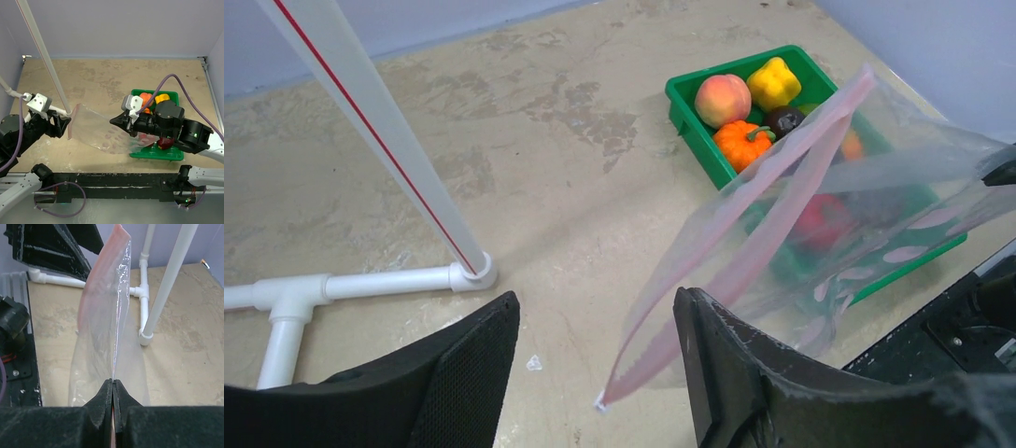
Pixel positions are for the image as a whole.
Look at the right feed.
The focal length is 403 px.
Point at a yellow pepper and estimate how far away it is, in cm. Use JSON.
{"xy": [773, 82], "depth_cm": 56.2}
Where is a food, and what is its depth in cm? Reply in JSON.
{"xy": [744, 142], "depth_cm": 53.4}
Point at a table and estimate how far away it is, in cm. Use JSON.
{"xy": [551, 187], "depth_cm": 53.8}
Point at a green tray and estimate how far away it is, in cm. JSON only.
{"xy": [687, 93], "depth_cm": 58.9}
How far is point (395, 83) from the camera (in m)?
0.595
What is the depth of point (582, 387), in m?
0.430
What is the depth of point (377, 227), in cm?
48.9
